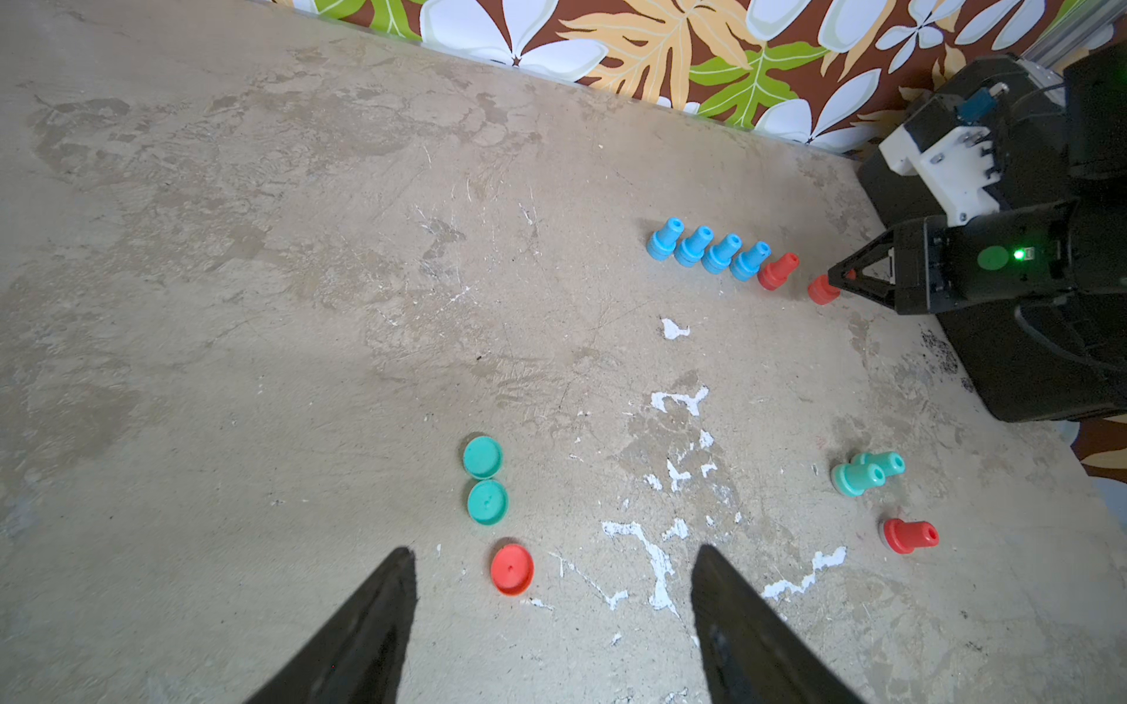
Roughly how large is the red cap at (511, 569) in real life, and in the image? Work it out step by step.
Actual size: about 2.7 cm
Endpoints: (498, 551), (526, 589)
Size in pixels = sqrt((526 - 498)^2 + (589 - 551)^2) = 47 px
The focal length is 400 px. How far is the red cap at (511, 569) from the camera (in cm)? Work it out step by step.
Distance from the camera = focal length * actual size / size in pixels = 400 * 2.7 / 47 = 23.0 cm
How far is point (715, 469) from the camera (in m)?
0.322
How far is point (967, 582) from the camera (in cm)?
35.1
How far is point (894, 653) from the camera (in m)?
0.301
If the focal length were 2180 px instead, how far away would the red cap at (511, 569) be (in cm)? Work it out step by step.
Distance from the camera = focal length * actual size / size in pixels = 2180 * 2.7 / 47 = 125.2 cm
